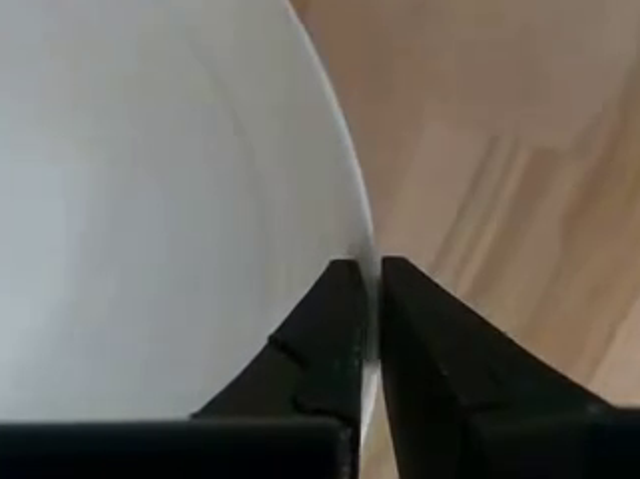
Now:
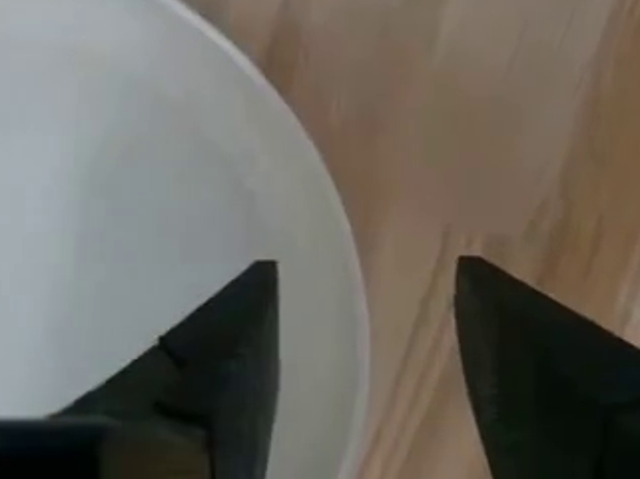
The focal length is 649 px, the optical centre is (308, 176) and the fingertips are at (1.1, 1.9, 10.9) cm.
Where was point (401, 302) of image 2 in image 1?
[433, 212]
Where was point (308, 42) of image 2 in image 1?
out of view
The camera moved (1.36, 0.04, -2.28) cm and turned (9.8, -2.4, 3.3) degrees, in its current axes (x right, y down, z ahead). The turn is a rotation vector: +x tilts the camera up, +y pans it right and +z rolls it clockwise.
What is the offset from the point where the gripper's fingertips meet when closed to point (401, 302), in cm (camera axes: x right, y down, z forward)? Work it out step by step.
Match in image 1: (433, 212)
Lens distortion: small
Without the rotation = (433, 212) rotated by (-9.8, 2.4, -3.3) degrees = (470, 318)
Shift in x = 470 - 401 = 69 px
Pixels from centre = 470 - 308 = 162 px
Depth = (focal length × move right - pixels from centre × move ahead) / shift = (649 × 1.36 - 162 × (-2.28)) / 69 = (882.64 - (-369.36)) / 69 = 1252 / 69 = 18.1 cm
Right of the camera = (x - centre x) × depth / focal length = (401 - 308) × 18.1 / 649 = 2.6 cm
Down from the camera = (y - centre y) × depth / focal length = (302 - 176) × 18.1 / 649 = 3.5 cm
Offset = (right, down, depth) - fingertips = (2.6, 3.5, 18.1) - (1.1, 1.9, 10.9) = (1.5, 1.6, 7.2) cm
Between the fingers? no
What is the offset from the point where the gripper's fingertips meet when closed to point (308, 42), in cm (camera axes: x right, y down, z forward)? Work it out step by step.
Match in image 1: out of view, so can't triangulate
Depth ≈ 17.6 cm
Right of the camera = (x - centre x) × depth / focal length = (308 - 308) × 17.6 / 649 = 0.0 cm
Down from the camera = (y - centre y) × depth / focal length = (42 - 176) × 17.6 / 649 = -3.6 cm
Offset = (right, down, depth) - fingertips = (0.0, -3.6, 17.6) - (1.1, 1.9, 10.9) = (-1.1, -5.5, 6.7) cm
Between the fingers? no
